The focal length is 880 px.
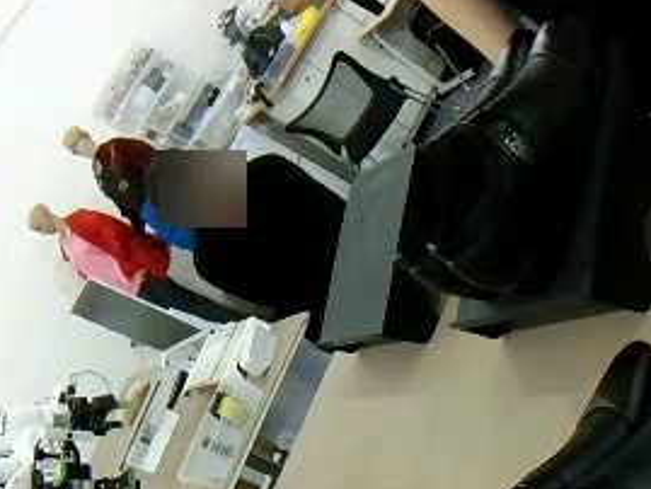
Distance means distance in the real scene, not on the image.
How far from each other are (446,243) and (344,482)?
0.431 meters

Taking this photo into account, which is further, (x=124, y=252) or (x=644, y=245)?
(x=124, y=252)

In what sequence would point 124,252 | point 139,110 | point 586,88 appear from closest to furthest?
point 586,88, point 124,252, point 139,110

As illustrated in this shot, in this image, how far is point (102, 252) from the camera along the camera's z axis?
16.470 feet

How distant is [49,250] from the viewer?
5.038 m

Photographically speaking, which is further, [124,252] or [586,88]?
[124,252]

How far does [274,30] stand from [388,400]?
416.0 centimetres

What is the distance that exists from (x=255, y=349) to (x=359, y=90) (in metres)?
2.284

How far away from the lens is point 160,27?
18.660ft

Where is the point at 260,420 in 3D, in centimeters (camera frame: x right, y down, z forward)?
(-16.6, 42.6, 212.8)

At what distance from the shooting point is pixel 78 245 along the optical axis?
508.1cm

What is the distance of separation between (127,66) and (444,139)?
5.050 m

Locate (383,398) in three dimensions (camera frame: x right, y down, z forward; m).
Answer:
(0.071, 0.189, 1.071)

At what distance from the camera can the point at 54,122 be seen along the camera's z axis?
5213 millimetres

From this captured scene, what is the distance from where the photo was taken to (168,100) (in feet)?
18.418

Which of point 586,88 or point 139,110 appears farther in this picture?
point 139,110

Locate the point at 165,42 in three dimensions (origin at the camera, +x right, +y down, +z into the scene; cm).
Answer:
(-107.1, -134.9, 568.3)

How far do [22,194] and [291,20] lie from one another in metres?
1.851

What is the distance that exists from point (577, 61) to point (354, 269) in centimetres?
48.8

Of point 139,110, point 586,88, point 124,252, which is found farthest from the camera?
point 139,110

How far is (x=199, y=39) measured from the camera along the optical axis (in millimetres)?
5812

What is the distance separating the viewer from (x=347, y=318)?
1.114 meters

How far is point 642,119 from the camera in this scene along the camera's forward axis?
71.8 cm
